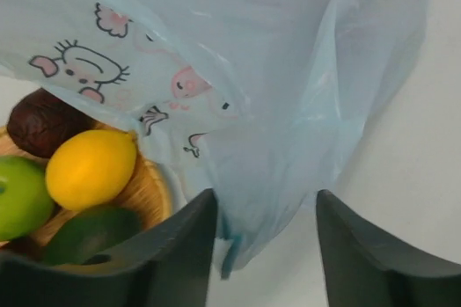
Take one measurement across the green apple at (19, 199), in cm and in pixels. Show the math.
Real span ~ 7.0 cm
Opposite edges: (19, 157), (19, 236)
Apparent span = 236 - 157 = 79 px
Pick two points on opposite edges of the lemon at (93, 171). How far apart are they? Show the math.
Real span ~ 6.6 cm
Opposite edges: (81, 133), (103, 203)
Apparent span = sqrt((103 - 81)**2 + (203 - 133)**2) = 73 px
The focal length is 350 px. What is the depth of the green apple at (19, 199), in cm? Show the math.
Depth = focal length * real span / apparent span = 350 * 7.0 / 79 = 31.0 cm
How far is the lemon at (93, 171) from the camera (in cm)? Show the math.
Depth = focal length * real span / apparent span = 350 * 6.6 / 73 = 31.6 cm
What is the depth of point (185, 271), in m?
0.092
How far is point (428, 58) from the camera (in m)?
0.404
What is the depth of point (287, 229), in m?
0.357
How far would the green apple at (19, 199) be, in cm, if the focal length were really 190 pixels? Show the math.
Depth = focal length * real span / apparent span = 190 * 7.0 / 79 = 16.8 cm
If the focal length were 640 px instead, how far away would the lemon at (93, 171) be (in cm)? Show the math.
Depth = focal length * real span / apparent span = 640 * 6.6 / 73 = 57.9 cm
